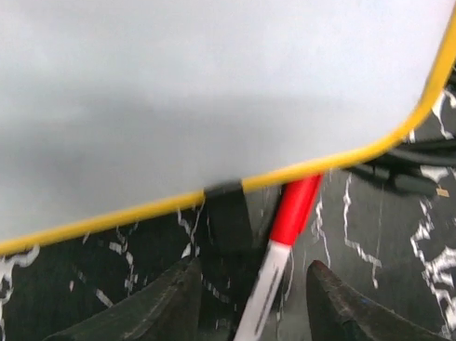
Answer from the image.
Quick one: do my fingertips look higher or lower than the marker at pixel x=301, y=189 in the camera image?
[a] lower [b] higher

a

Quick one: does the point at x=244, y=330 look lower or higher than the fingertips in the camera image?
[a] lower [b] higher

a

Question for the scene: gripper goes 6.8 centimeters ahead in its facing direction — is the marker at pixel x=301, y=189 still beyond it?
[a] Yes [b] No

b

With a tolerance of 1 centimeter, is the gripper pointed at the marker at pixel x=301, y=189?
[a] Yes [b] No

b

